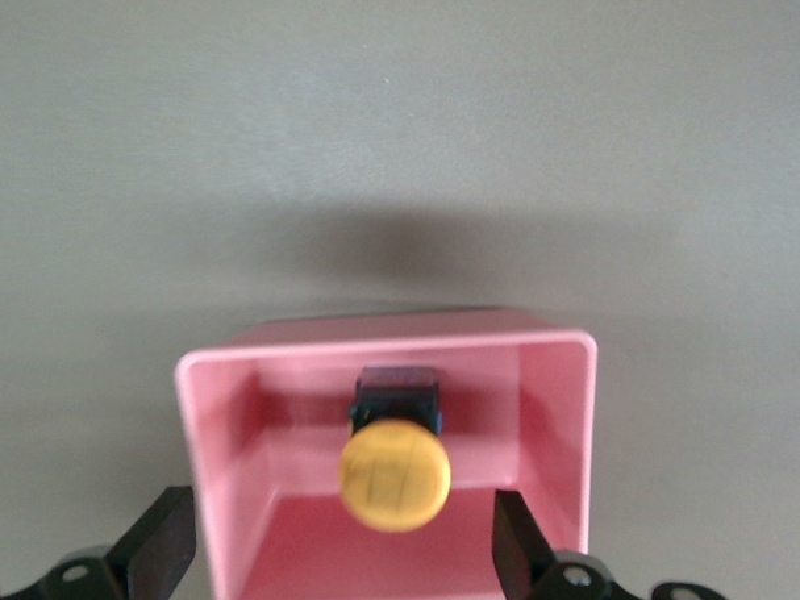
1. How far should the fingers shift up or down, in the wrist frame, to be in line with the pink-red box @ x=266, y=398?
I'd say 1 centimetre up.
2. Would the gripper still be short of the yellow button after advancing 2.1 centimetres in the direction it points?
no
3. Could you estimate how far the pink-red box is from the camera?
I'd estimate 25 centimetres.
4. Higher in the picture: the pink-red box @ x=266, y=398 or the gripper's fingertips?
In the picture, the pink-red box @ x=266, y=398 appears higher than the gripper's fingertips.
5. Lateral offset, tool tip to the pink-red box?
5 centimetres left.
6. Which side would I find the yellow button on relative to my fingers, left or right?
Looks like right.
